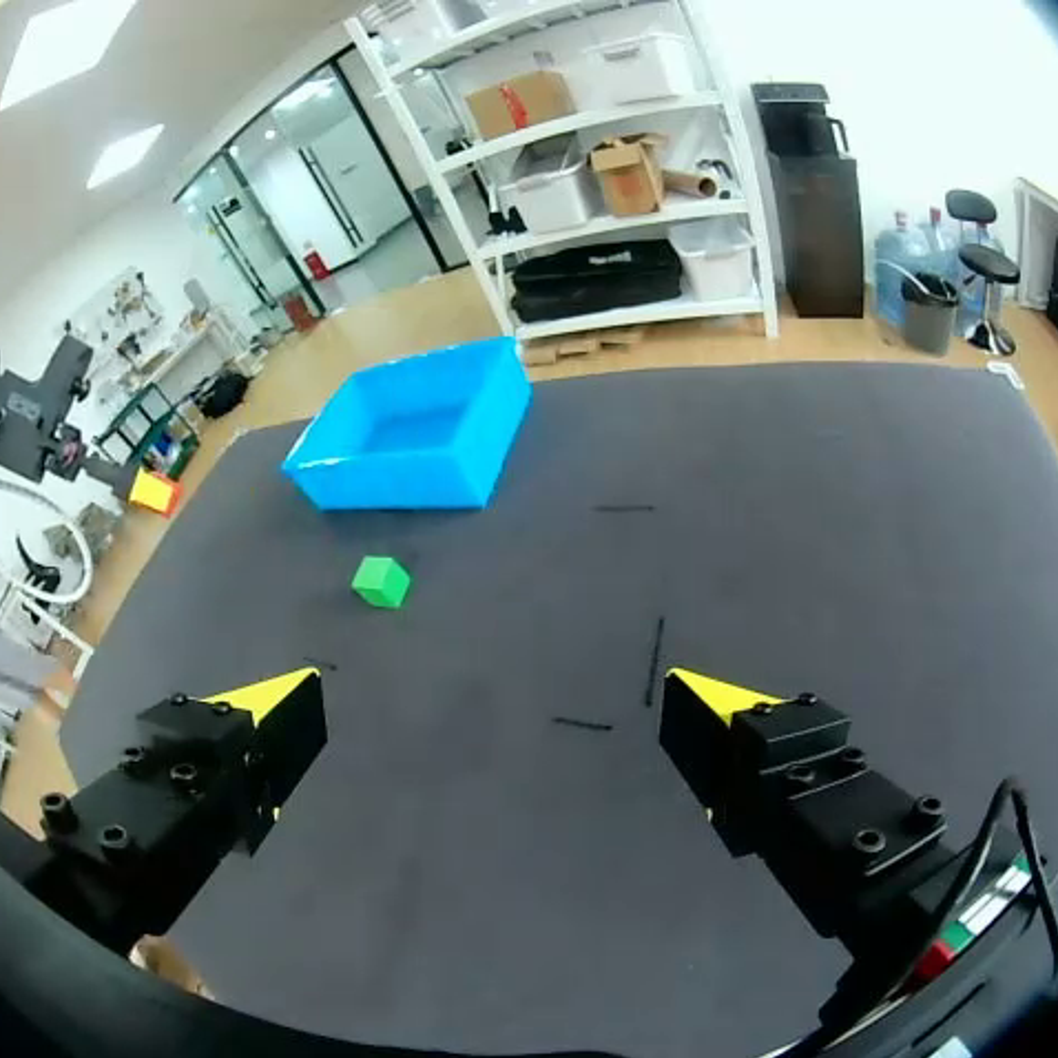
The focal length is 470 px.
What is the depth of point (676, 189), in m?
1.327
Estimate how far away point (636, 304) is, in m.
1.684
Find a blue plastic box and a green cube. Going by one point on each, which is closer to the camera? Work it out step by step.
Blue plastic box: pixel (417, 430), depth ≈ 53.1 cm
Green cube: pixel (384, 585), depth ≈ 35.3 cm
Comparison: 35.3 < 53.1
Closer to the camera: green cube
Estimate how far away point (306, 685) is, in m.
0.102
